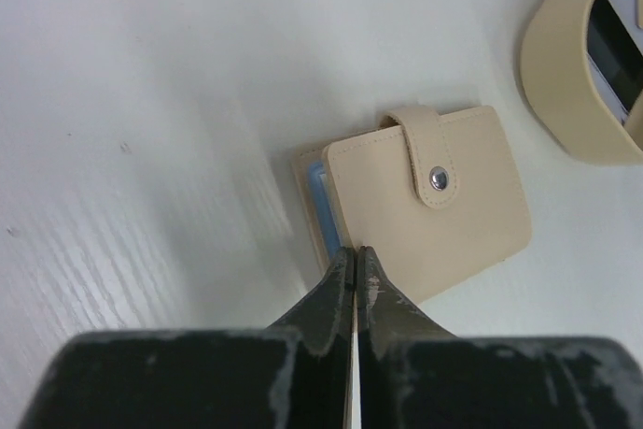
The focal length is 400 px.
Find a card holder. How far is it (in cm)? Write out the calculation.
Position in the image: (428, 199)
Edge pixels: (385, 118), (443, 291)
Apparent size = sqrt((443 - 385)^2 + (291 - 118)^2) = 182 px
True size ≈ 7.8 cm
Depth = focal length * true size / apparent size = 400 * 7.8 / 182 = 17.1 cm
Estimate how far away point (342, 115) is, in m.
0.175
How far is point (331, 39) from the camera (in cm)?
17.2
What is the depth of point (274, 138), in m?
0.164
